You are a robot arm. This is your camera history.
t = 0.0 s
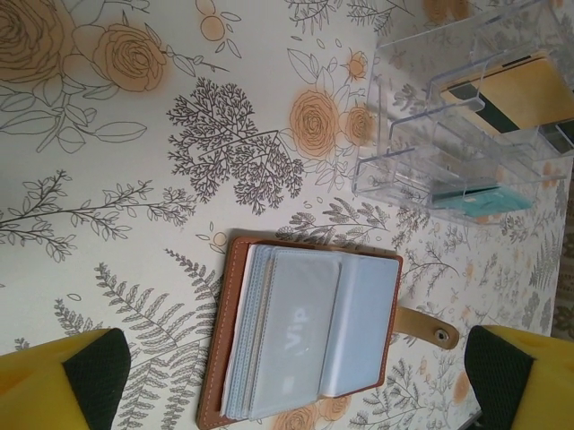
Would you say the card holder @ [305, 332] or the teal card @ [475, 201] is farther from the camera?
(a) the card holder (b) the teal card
b
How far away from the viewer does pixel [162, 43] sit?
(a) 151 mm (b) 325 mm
a
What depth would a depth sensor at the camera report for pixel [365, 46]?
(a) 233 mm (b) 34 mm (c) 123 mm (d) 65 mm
a
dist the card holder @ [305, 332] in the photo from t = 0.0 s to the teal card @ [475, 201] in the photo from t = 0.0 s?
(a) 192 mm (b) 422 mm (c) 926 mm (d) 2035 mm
a
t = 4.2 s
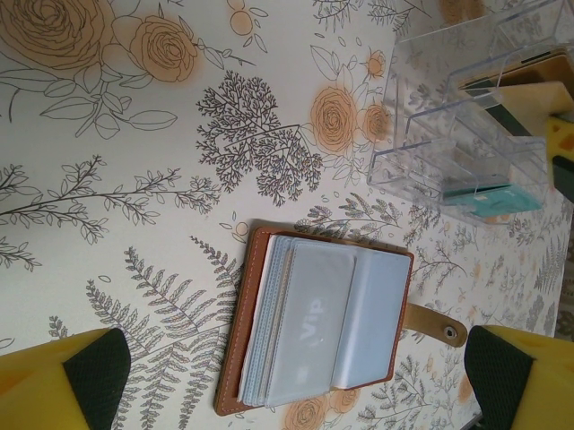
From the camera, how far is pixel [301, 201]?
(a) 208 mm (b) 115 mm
a
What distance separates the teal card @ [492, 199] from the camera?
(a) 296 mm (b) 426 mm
a
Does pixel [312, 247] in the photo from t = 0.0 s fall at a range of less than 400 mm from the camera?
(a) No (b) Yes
b
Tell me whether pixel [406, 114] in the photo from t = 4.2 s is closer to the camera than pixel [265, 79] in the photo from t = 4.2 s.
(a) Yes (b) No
b
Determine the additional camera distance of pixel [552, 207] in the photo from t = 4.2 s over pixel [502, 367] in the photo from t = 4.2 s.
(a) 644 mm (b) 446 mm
b
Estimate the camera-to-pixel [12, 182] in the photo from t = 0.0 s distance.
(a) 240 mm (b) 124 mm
b
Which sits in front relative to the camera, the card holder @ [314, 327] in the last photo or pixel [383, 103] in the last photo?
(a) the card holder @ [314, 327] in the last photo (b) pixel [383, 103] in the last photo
a
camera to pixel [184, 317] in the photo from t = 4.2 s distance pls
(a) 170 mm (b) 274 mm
a
